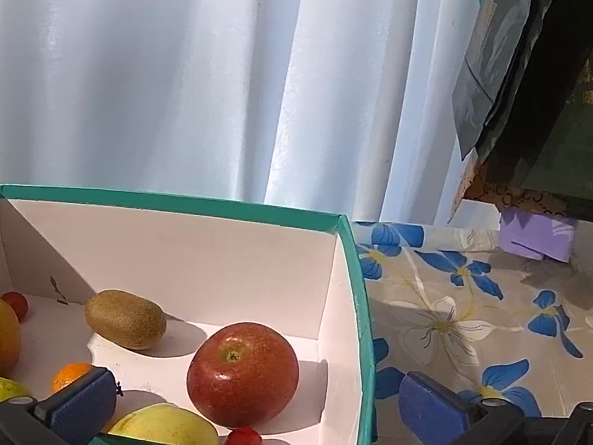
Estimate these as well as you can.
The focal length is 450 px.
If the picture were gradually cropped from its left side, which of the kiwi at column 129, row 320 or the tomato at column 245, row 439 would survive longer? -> the tomato
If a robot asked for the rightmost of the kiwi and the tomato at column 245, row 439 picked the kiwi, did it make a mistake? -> yes
